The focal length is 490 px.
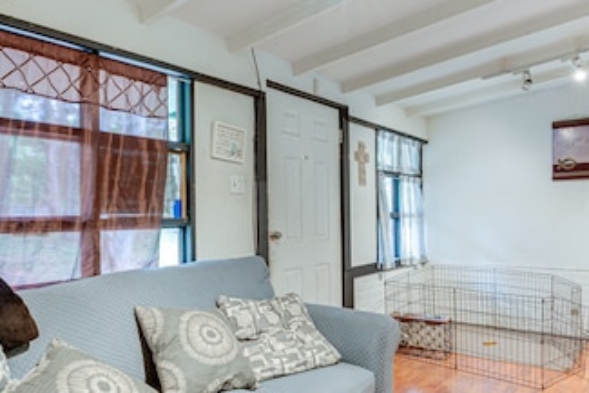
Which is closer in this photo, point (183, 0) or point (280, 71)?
point (183, 0)

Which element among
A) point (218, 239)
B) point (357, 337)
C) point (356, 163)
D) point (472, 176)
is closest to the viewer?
point (357, 337)

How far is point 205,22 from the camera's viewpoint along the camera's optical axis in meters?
2.90

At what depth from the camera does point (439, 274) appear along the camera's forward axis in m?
5.67

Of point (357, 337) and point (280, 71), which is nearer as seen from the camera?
point (357, 337)

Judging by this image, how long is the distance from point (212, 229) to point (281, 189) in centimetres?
74

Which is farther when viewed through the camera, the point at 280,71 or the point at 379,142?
the point at 379,142

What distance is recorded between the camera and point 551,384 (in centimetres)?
346

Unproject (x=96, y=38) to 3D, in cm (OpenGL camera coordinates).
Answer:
(-98, 79, -239)

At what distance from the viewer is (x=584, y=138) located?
4.83 m

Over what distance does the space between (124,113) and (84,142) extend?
11.6 inches

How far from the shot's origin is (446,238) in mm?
5702

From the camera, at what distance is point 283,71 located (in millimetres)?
3622

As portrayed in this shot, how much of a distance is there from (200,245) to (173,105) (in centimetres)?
84

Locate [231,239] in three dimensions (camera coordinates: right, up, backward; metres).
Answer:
(-0.41, -0.27, -3.16)

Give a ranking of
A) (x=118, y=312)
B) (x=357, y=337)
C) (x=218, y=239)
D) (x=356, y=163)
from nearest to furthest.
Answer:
(x=118, y=312) → (x=357, y=337) → (x=218, y=239) → (x=356, y=163)

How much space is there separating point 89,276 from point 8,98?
0.89 m

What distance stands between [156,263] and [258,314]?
2.16ft

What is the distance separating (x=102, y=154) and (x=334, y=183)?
7.27ft

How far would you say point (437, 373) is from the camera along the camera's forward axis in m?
3.70

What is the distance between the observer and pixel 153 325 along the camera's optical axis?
205cm

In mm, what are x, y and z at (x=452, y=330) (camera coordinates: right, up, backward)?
(1342, -1132, -4286)

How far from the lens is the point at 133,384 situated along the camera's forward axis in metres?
1.72
